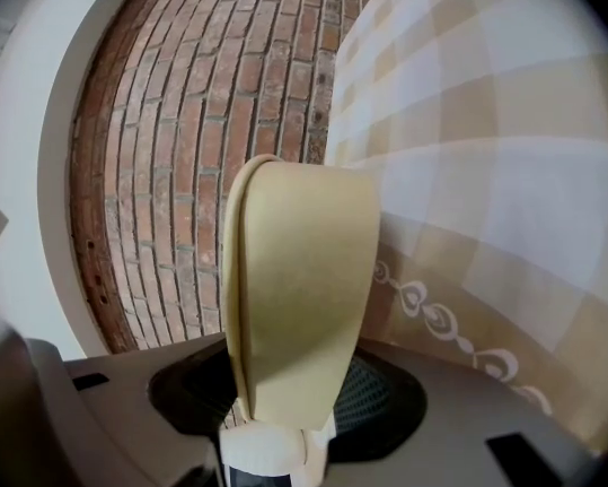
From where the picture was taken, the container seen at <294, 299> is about 59mm away.
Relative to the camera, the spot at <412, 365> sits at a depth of 50mm.
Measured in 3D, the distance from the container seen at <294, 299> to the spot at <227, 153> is 394mm.
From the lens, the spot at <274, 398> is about 66mm away.
